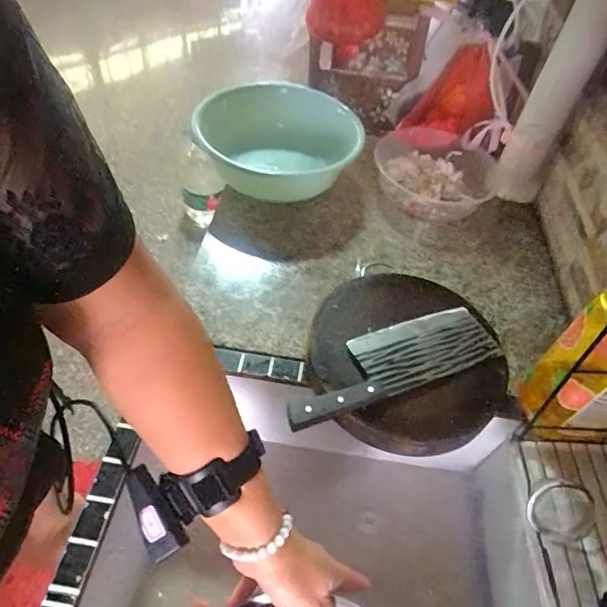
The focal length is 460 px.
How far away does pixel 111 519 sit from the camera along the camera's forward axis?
1.613 ft

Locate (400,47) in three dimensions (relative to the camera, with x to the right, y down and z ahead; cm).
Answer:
(26.8, -70.8, 127.4)

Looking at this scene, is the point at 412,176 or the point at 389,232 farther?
the point at 412,176

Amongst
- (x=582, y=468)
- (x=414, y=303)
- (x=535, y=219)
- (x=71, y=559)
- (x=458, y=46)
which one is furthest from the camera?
(x=458, y=46)

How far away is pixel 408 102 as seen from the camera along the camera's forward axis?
1084mm

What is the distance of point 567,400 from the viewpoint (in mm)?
502

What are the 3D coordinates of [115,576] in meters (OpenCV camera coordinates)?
(-0.224, 0.325, 0.548)

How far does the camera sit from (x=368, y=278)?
2.253 feet

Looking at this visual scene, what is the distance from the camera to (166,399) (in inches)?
13.23

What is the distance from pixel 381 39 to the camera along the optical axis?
1349mm

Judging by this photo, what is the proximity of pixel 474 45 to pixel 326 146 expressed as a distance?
1.256 ft

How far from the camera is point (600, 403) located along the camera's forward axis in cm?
48.5

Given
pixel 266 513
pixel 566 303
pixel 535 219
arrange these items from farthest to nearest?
pixel 535 219 → pixel 566 303 → pixel 266 513

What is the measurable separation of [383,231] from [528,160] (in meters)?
0.312

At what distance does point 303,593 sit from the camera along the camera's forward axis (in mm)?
354

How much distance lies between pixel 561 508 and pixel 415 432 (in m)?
0.157

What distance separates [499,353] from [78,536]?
1.767 feet

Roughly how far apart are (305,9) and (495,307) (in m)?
0.819

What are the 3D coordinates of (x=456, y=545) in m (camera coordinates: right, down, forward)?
(0.212, 0.336, 0.638)

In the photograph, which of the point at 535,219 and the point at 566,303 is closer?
the point at 566,303

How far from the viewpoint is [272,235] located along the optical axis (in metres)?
0.777

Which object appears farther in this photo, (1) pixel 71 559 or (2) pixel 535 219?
(2) pixel 535 219

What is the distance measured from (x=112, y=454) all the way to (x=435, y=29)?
3.459ft
